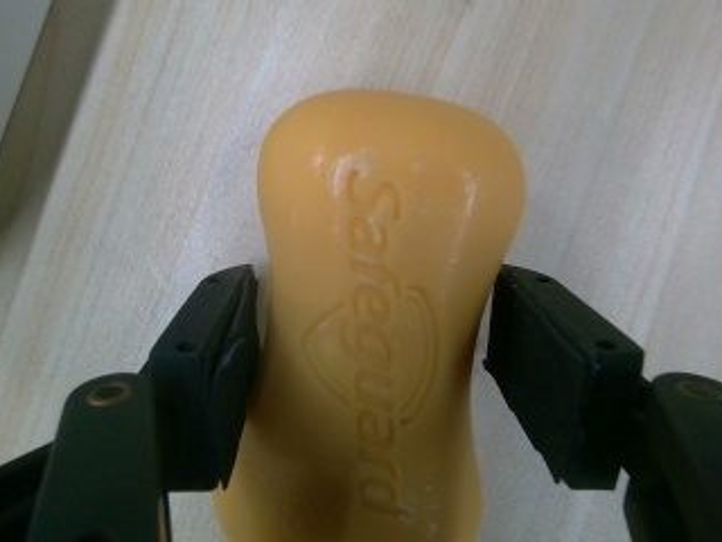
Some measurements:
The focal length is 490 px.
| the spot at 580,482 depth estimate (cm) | 7.3 |
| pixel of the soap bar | 389,306 |
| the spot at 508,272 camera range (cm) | 9.5 |
